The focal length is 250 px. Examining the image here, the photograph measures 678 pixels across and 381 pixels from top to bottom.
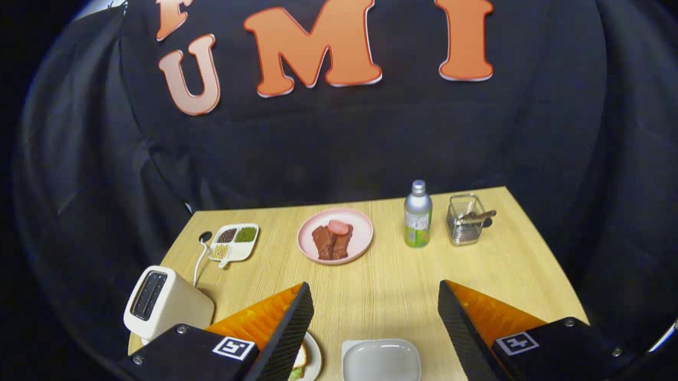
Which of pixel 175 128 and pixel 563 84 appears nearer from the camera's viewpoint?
pixel 563 84

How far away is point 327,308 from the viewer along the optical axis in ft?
1.538

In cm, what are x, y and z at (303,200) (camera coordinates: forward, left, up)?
(92.5, 13.4, -4.4)

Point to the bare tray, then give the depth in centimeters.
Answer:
(380, 365), 32.8 centimeters

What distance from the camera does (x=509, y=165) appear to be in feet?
2.206

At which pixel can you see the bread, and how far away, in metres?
[301, 362], 0.345 metres

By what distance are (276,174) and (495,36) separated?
86.1 cm

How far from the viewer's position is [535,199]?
652 millimetres

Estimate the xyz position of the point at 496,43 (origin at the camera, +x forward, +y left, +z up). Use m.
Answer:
(0.457, -0.401, 0.460)

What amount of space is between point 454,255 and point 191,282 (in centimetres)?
70.8

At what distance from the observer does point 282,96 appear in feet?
2.238

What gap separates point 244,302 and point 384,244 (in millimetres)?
385

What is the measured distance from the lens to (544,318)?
29.7 cm

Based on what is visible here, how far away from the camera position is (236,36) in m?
0.568

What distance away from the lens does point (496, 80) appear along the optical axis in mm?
525

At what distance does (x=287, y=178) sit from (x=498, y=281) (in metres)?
0.740

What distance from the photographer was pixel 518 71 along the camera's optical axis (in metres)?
0.484

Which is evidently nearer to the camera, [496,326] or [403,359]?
[496,326]

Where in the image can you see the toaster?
(163, 302)

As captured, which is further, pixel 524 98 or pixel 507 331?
pixel 524 98
